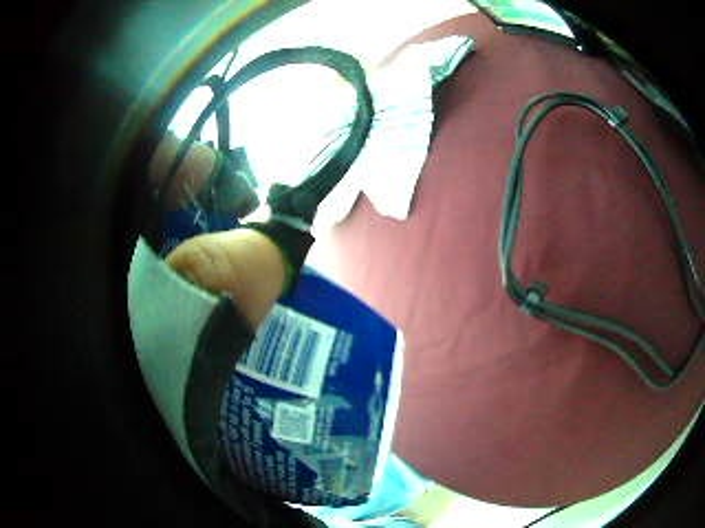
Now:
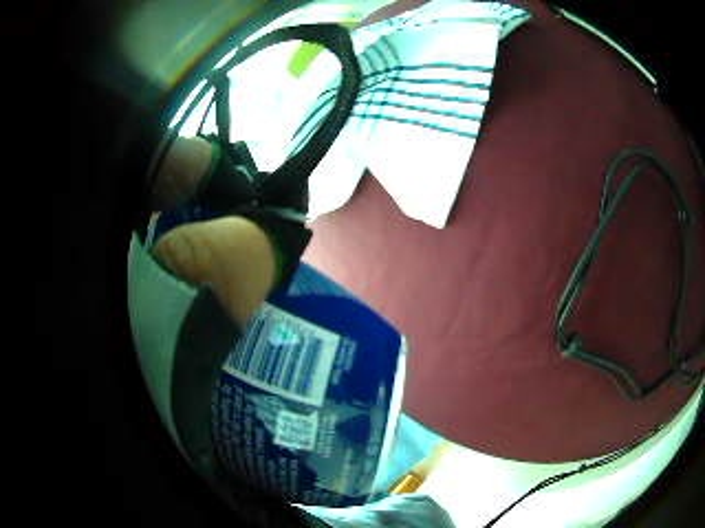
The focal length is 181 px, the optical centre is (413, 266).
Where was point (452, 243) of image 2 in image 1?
[412, 230]
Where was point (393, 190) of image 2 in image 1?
[374, 199]
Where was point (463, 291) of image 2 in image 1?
[422, 272]
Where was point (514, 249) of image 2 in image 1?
[458, 221]
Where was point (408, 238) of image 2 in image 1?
[383, 235]
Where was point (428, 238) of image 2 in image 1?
[395, 231]
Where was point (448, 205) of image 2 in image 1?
[409, 199]
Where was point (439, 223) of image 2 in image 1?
[403, 214]
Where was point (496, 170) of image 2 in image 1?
[441, 165]
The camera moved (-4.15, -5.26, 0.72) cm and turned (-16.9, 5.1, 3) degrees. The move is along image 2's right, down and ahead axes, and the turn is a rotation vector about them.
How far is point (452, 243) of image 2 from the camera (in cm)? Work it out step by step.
Match in image 1: (412, 230)
Lens distortion: small
Corrected for the turn = (412, 230) rotated by (16.9, -5.1, -3) degrees = (391, 169)
Shift in y = 169 - 243 = -74 px
Pixels from centre = 169 - 266 = -97 px
Depth = (focal length × move down - pixels from centre × move ahead) / shift = (181 × (-5.26) - (-97) × 0.72) / (-74) = (-952.06 - (-69.84)) / (-74) = -882.22 / (-74) = 11.9 cm
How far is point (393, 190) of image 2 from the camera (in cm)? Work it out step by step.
Match in image 1: (374, 199)
Lens distortion: small
Corrected for the turn = (374, 199) rotated by (16.9, -5.1, -3) degrees = (342, 129)
Shift in y = 129 - 190 = -61 px
Pixels from centre = 129 - 266 = -137 px
Depth = (focal length × move down - pixels from centre × move ahead) / shift = (181 × (-5.26) - (-137) × 0.72) / (-61) = (-952.06 - (-98.64)) / (-61) = -853.42 / (-61) = 14.0 cm
